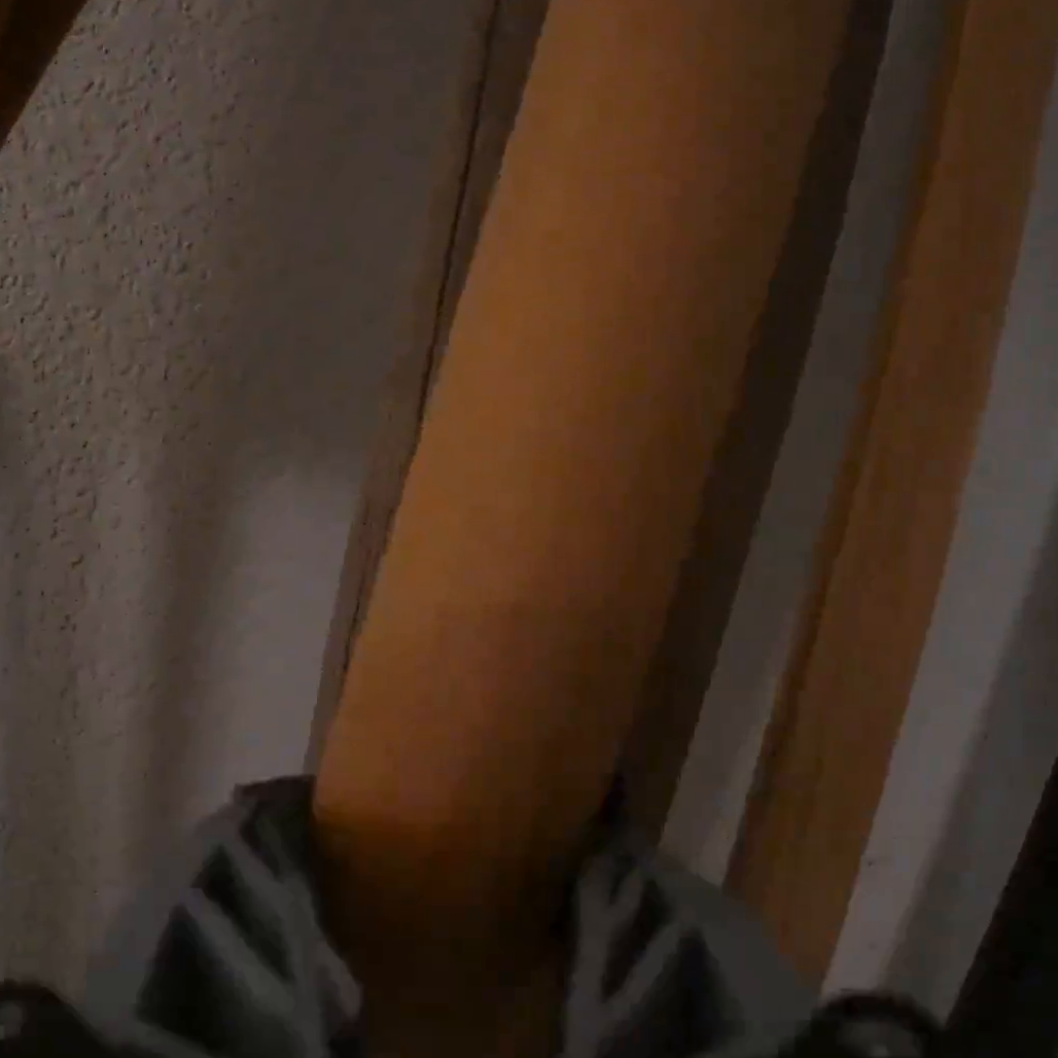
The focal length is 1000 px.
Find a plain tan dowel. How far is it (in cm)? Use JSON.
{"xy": [892, 515], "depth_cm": 17.9}
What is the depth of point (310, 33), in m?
0.231
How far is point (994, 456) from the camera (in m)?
0.244
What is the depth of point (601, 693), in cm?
10.0
